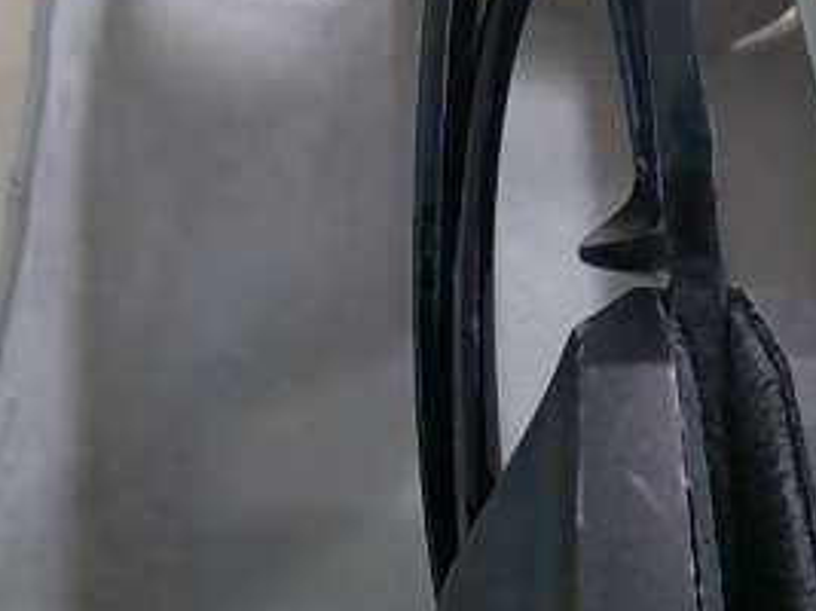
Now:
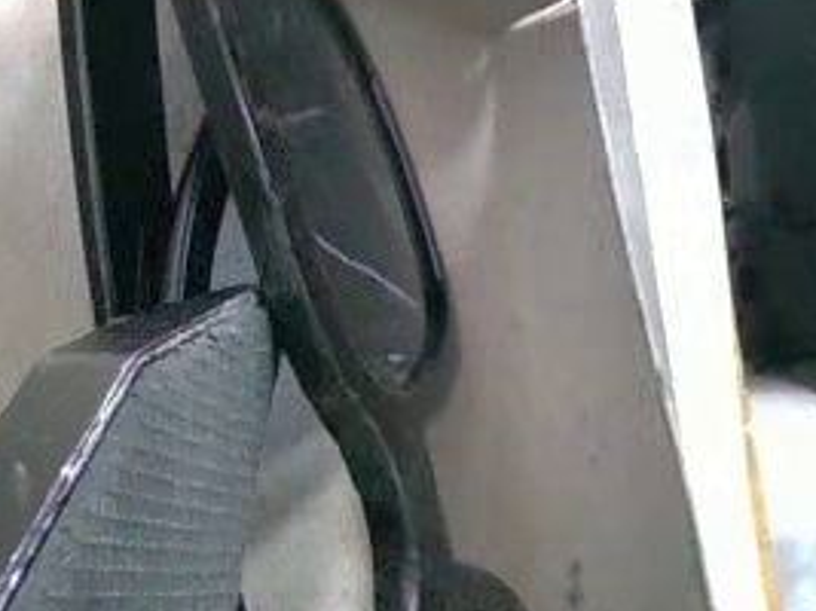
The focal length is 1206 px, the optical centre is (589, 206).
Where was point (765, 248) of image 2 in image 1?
out of view
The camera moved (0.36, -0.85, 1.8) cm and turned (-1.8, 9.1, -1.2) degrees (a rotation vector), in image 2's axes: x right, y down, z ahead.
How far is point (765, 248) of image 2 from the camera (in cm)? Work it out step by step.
In image 1: out of view, so can't triangulate
Depth ≈ 36.2 cm
